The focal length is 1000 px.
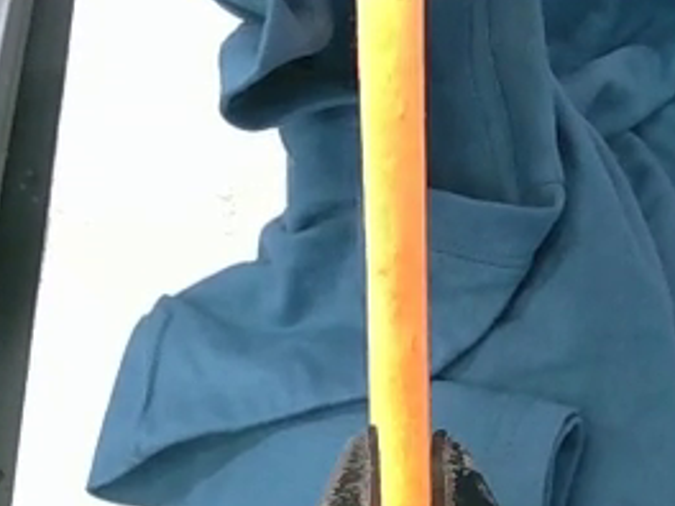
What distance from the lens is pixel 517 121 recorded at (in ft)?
0.886

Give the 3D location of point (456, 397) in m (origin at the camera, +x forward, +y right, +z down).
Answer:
(0.267, 0.032, 0.039)

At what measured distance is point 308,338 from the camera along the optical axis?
29.5 cm

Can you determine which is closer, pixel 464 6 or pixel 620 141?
pixel 464 6

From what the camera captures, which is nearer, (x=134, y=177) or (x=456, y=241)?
(x=456, y=241)

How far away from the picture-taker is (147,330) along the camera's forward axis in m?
0.328

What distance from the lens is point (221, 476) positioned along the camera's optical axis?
299 millimetres

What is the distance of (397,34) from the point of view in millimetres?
94

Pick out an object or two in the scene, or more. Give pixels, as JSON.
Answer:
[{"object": "orange hanger", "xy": [389, 100]}]

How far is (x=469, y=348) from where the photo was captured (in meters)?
0.274

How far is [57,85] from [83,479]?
0.641ft

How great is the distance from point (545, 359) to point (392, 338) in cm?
17.7

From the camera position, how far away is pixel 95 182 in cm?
41.5

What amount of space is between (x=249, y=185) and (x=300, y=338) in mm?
120

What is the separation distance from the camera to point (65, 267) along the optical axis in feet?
1.284

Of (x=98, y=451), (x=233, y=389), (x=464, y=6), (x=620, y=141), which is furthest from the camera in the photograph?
(x=620, y=141)

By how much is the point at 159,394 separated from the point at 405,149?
0.772 feet

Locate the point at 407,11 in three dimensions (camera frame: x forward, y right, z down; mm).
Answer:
(94, 7, -22)
